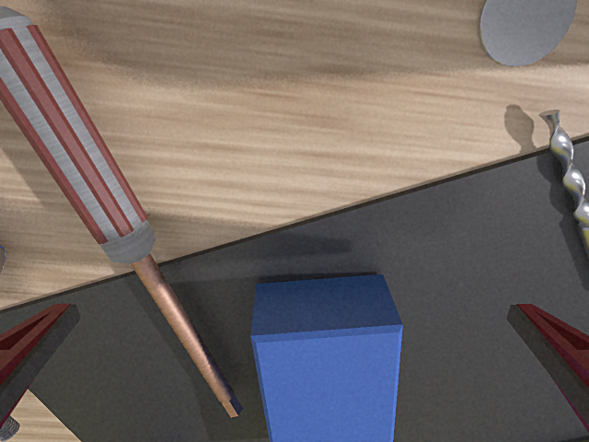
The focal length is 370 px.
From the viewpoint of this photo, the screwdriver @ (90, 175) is nine centimetres away.
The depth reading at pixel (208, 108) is ten centimetres.
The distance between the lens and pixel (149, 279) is eleven centimetres.
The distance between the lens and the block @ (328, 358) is eleven centimetres.
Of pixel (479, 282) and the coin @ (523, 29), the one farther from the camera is pixel (479, 282).
